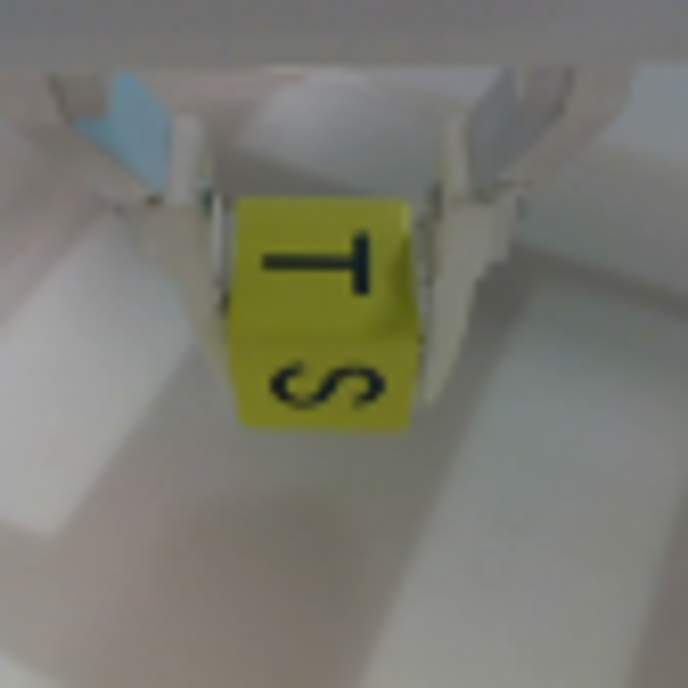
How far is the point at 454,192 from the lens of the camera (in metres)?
0.14

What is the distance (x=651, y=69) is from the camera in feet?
0.94

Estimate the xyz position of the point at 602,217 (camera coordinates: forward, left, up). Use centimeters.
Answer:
(25.1, -7.2, 3.7)

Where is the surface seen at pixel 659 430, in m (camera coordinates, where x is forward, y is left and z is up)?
(0.211, -0.075, -0.021)

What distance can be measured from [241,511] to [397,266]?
79 mm

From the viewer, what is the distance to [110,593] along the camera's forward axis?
196mm

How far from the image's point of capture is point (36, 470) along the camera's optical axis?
214 mm

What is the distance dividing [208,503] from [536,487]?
0.257ft

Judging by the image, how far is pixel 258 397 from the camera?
17.1 centimetres

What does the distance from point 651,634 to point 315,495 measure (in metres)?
0.08

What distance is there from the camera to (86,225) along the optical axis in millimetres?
258

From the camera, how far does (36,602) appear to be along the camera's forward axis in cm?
19.6

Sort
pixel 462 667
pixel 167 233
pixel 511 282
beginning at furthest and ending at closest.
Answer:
pixel 511 282 → pixel 462 667 → pixel 167 233

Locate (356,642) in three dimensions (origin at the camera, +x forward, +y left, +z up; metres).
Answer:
(0.187, -0.001, -0.065)

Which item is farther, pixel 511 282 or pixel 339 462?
pixel 511 282

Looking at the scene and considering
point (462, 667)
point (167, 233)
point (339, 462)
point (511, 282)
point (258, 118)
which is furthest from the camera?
point (258, 118)

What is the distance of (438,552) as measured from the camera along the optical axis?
0.20 meters

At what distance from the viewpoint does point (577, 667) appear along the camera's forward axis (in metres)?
0.18

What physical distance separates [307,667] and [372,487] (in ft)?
0.14

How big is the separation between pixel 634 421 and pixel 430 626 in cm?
7.2

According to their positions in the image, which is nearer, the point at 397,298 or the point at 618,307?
the point at 397,298

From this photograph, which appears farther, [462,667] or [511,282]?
[511,282]
